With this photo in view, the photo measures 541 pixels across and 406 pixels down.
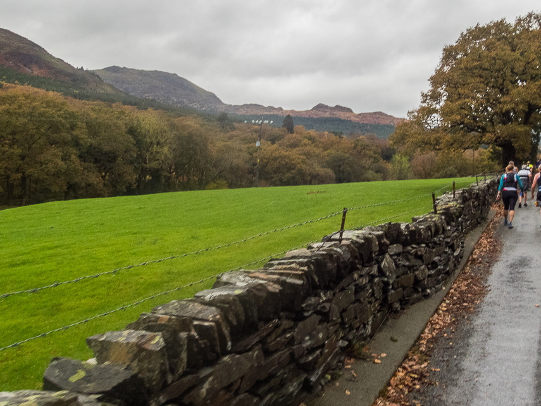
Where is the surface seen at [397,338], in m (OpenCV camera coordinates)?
(1.85, 1.97, 5.88)

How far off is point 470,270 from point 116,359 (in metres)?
8.62

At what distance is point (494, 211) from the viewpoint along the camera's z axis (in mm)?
17576

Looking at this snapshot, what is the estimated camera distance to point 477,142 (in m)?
27.0

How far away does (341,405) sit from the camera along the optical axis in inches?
172

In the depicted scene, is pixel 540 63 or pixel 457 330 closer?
pixel 457 330

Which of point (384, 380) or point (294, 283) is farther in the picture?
point (384, 380)

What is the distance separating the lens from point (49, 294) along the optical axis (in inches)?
300

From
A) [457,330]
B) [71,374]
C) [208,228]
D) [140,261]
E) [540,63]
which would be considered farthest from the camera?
[540,63]

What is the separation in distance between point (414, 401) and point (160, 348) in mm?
3169

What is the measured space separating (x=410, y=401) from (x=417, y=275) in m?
3.04

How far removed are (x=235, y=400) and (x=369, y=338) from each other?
307 centimetres

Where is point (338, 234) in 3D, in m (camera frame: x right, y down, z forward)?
(0.93, 0.43, 5.57)

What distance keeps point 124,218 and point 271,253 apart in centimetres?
1013

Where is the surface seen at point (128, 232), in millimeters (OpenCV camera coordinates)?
(-4827, 1000, 14895)

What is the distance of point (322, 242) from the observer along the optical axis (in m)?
5.43

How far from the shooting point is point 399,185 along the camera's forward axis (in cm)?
2968

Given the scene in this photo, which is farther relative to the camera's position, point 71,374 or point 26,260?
point 26,260

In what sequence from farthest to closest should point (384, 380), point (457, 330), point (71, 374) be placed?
point (457, 330)
point (384, 380)
point (71, 374)

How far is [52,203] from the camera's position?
2555 cm

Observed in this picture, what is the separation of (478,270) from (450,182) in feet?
67.3

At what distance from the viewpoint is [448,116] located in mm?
25786

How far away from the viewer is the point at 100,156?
5018 cm
